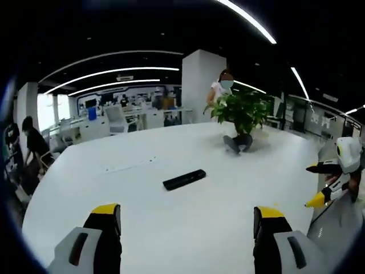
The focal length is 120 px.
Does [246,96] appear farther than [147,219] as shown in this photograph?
Yes

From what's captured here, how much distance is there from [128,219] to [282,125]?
1852 millimetres

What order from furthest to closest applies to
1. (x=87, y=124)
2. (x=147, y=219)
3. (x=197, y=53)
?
(x=197, y=53), (x=87, y=124), (x=147, y=219)

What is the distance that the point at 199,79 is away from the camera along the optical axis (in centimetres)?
264.0

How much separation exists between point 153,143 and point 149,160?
21.3cm

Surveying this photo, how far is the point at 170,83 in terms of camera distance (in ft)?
16.44

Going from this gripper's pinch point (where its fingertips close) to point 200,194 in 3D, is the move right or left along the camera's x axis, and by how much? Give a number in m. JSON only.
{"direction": "right", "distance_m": 0.036}

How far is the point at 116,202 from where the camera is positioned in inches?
10.71

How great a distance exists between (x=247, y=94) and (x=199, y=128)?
0.54 m

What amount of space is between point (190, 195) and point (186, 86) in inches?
136.05

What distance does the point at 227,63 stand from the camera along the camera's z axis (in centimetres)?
287.4

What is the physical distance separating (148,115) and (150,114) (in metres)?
0.05

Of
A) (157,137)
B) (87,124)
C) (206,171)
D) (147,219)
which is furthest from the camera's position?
(87,124)

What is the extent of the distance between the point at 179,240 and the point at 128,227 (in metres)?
0.12

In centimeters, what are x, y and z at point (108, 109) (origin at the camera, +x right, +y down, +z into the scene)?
(-132.7, -61.1, 160.9)

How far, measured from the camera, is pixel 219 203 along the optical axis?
29.0cm

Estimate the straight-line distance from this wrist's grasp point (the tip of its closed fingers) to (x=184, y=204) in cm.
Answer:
19.6

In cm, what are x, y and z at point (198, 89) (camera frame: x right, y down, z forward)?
(24.8, -139.7, 272.8)

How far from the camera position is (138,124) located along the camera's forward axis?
8.089 ft

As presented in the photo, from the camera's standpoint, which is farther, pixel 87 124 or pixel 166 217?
pixel 87 124

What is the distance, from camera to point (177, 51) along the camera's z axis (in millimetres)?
2887

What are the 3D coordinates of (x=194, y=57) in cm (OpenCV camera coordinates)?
(16.3, -237.4, 258.2)

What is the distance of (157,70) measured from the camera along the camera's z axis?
446.8 cm

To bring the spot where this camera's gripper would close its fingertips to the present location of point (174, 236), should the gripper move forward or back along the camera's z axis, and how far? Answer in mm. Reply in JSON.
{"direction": "forward", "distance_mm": 78}

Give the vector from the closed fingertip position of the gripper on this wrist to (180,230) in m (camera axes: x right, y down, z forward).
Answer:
(-0.014, 0.132, 0.093)

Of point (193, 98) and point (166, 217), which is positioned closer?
point (166, 217)

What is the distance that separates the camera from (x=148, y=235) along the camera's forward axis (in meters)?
0.20
